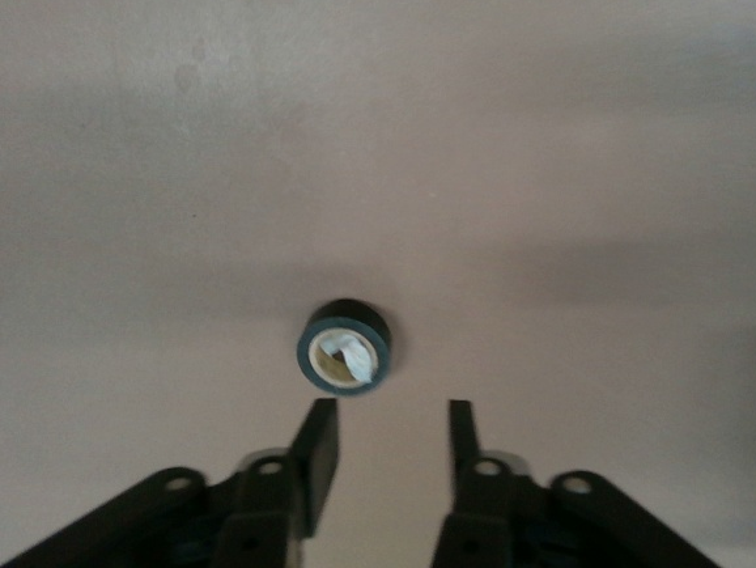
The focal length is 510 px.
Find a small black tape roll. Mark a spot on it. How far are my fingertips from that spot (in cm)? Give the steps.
Where the fingertips would meet: at (390, 451), depth ≈ 16.4 cm
Small black tape roll: at (344, 322), depth ≈ 26.8 cm
Forward = object depth - fingertip depth = 26.8 - 16.4 = 10.4 cm
Right of the fingertips ≈ -3.1 cm
Down from the fingertips ≈ -2.9 cm
Total distance = √(forward² + right² + down²) = √(10.4² + (-3.1)² + (-2.9)²) = 11.2 cm
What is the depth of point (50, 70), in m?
0.25
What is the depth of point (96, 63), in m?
0.25
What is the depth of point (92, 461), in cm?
34.4
